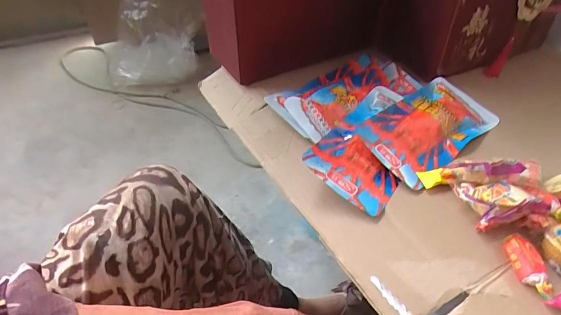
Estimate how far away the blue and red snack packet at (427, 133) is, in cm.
45.9
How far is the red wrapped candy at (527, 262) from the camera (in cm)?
32.3
